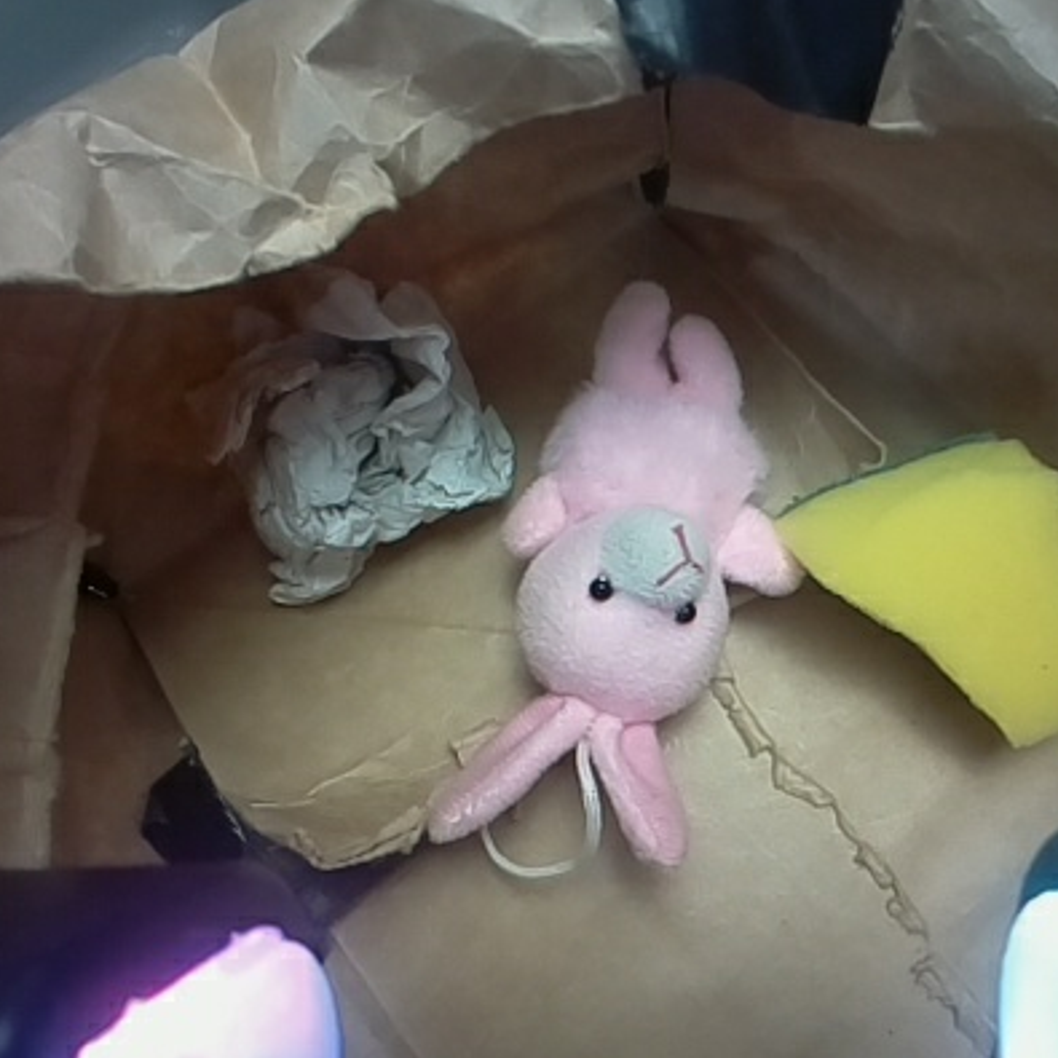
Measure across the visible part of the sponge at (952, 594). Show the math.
Physical size ~ 5.0 cm
Edge pixels: (908, 464), (997, 725)
Apparent size = sqrt((997 - 908)**2 + (725 - 464)**2) = 276 px
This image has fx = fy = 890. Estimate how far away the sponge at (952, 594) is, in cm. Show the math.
Depth = focal length * physical size / apparent size = 890 * 5.0 / 276 = 16.1 cm
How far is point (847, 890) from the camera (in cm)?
17.2
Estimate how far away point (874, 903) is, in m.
0.172
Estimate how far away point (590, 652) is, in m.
0.150
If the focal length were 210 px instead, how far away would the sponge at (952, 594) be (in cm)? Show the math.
Depth = focal length * physical size / apparent size = 210 * 5.0 / 276 = 3.8 cm
